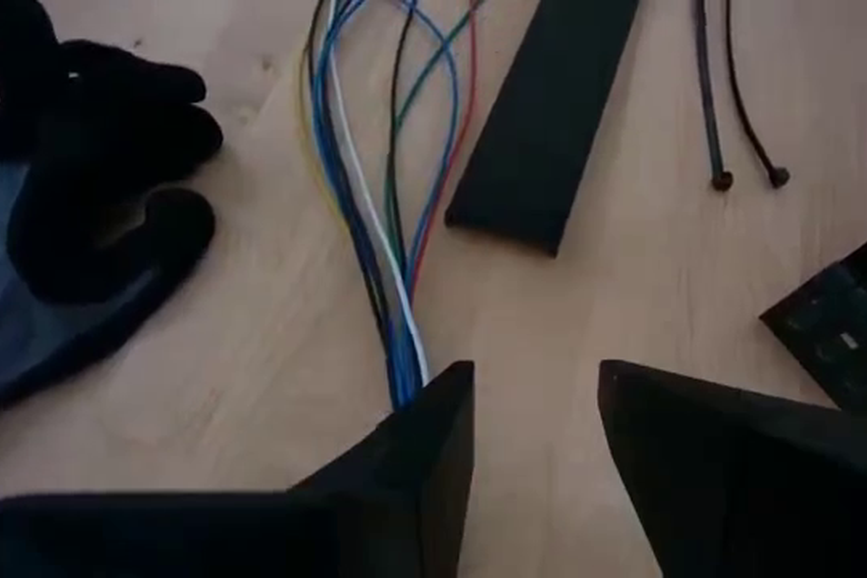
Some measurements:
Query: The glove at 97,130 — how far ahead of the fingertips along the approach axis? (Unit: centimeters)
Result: 10.1
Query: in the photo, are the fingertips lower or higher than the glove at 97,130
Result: lower
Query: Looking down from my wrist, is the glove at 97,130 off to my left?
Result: yes
